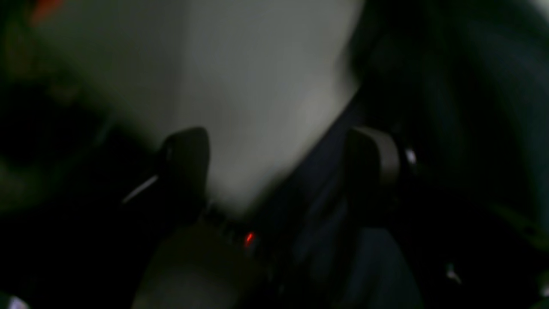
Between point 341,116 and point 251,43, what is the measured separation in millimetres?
84

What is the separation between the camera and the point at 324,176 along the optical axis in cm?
14.9

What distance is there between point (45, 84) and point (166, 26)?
0.081m

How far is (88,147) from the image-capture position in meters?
0.131

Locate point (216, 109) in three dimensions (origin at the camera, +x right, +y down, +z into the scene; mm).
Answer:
(-42, -32, 156)

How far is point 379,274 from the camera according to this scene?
0.156 meters

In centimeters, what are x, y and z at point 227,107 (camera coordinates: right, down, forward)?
(-3.4, -3.4, 15.7)

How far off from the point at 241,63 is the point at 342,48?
7.8 cm

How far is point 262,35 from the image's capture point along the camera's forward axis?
0.171m

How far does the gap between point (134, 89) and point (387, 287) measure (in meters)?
0.212

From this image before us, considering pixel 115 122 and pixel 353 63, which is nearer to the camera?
pixel 115 122

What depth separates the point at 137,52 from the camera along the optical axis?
0.506ft

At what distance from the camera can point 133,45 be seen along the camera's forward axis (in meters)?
0.155

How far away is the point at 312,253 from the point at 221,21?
0.562 feet

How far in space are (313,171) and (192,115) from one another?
8.7cm

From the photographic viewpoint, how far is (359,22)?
185 millimetres

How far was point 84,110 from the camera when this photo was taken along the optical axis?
133mm

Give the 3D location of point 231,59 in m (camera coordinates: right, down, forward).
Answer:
(-0.034, -0.069, 0.164)

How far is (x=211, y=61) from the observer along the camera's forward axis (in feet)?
0.529
